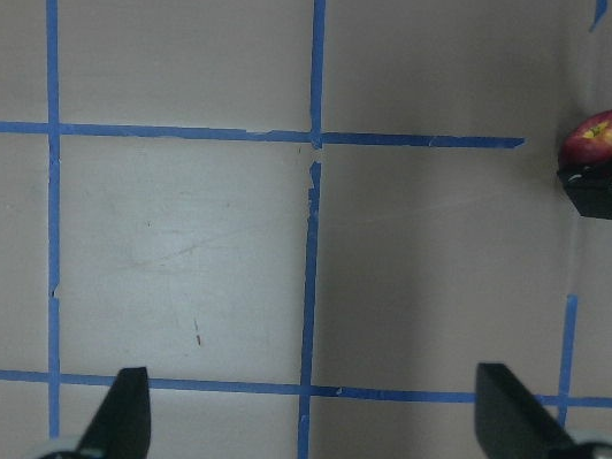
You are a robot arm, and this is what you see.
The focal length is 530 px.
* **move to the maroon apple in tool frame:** right by 0.250m, up by 0.068m and forward by 0.270m
